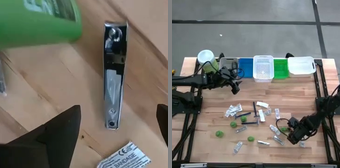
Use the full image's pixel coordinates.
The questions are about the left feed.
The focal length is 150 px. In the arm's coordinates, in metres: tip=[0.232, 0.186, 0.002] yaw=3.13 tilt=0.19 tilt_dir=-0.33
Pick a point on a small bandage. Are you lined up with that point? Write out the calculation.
Small bandage: at (125, 156)
Where the gripper would land: (122, 105)
Error right in the image ≈ 0.004 m
Error up in the image ≈ -0.053 m
Image right, in the arm's axes = (cos(yaw), sin(yaw)) = (cos(3.13), sin(3.13)) = (-1.000, 0.012)
Image up, in the arm's axes = (-sin(yaw), cos(yaw)) = (-0.012, -1.000)
Move = error right · image right + error up · image up = 0.004 · (-1.000, 0.012) + (-0.053) · (-0.012, -1.000) = (-0.003, 0.053) m
New position = tip + move = (0.232, 0.186) + (-0.003, 0.053) = (0.229, 0.239) m
Length of the move = √((-0.003)² + 0.053²) = 0.053 m
Lined up (within 0.02 m)? 0.053 ≥ 0.02, so no
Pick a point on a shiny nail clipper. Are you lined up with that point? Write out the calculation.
Shiny nail clipper: at (113, 74)
Where the gripper would land: (122, 105)
Error right in the image ≈ -0.006 m
Error up in the image ≈ 0.025 m
Image right, in the arm's axes = (cos(yaw), sin(yaw)) = (cos(3.13), sin(3.13)) = (-1.000, 0.012)
Image up, in the arm's axes = (-sin(yaw), cos(yaw)) = (-0.012, -1.000)
Move = error right · image right + error up · image up = -0.006 · (-1.000, 0.012) + 0.025 · (-0.012, -1.000) = (0.006, -0.025) m
New position = tip + move = (0.232, 0.186) + (0.006, -0.025) = (0.238, 0.161) m
Length of the move = √(0.006² + (-0.025)²) = 0.026 m
Lined up (within 0.02 m)? 0.026 ≥ 0.02, so no
